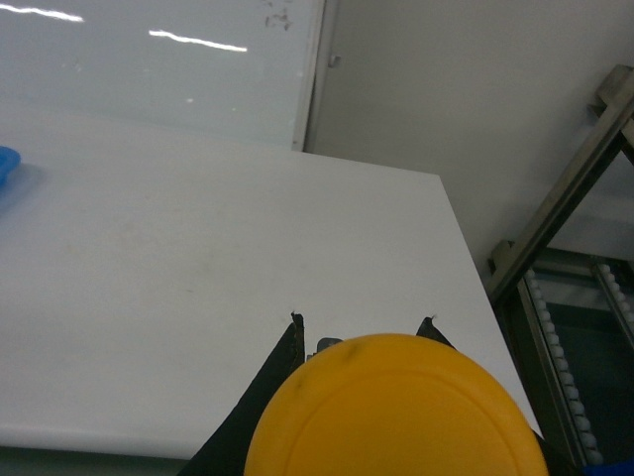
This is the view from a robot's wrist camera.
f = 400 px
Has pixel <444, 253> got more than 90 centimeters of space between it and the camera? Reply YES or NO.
NO.
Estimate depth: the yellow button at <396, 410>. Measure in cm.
Depth: 6.4 centimeters.
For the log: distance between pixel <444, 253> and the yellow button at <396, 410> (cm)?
About 51.4 centimeters.
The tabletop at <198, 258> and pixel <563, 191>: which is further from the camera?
The more distant is pixel <563, 191>.
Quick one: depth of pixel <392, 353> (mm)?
Looks like 70 millimeters.
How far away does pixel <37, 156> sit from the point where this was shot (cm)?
The depth is 53.2 centimeters.
